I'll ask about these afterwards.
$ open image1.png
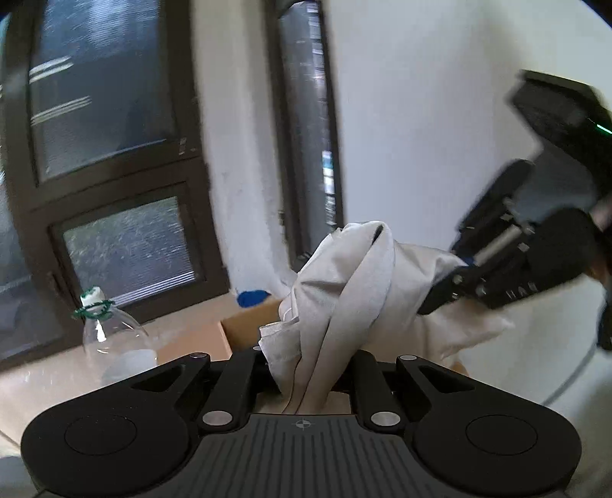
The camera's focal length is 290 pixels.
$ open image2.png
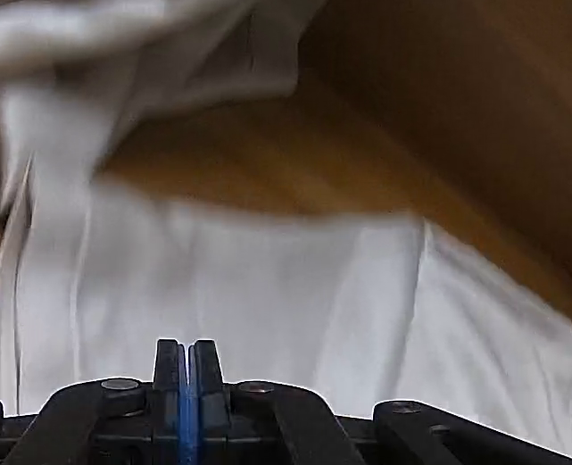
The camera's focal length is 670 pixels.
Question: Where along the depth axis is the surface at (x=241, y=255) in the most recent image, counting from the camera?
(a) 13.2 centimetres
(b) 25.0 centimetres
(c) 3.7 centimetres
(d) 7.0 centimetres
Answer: (b) 25.0 centimetres

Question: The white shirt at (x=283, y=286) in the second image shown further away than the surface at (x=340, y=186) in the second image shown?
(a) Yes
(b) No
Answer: (b) No

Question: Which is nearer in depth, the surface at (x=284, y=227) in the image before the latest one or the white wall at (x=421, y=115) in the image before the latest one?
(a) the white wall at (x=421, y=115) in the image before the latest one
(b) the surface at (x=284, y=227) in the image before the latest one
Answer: (a) the white wall at (x=421, y=115) in the image before the latest one

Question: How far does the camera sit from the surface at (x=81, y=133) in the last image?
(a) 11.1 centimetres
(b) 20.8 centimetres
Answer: (b) 20.8 centimetres

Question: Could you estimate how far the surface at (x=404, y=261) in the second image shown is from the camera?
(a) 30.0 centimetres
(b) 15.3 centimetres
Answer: (a) 30.0 centimetres

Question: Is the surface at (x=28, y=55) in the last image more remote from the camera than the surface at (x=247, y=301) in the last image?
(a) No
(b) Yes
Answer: (a) No

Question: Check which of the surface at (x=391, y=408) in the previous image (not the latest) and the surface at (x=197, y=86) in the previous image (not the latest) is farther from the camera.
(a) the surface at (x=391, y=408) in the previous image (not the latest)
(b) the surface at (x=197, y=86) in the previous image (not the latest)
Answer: (b) the surface at (x=197, y=86) in the previous image (not the latest)

